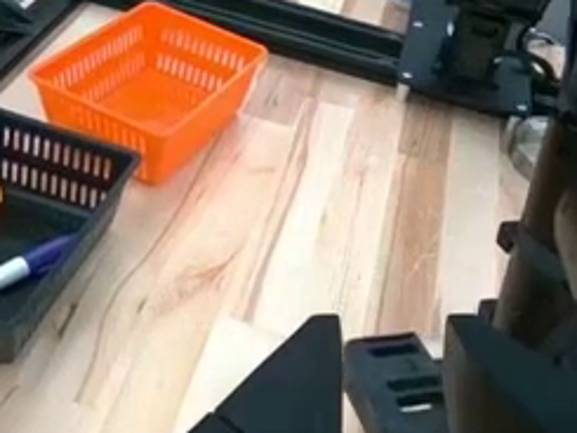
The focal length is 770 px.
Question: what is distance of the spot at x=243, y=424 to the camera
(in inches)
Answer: 2.8 in.

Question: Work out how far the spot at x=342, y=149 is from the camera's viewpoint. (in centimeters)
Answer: 61.9 cm.

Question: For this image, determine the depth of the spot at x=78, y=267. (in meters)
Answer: 0.460 m.

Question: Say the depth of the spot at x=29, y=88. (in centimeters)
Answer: 59.8 cm.

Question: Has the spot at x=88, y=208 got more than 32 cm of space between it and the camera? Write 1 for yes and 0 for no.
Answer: 1

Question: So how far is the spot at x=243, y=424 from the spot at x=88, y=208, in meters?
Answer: 0.451 m.

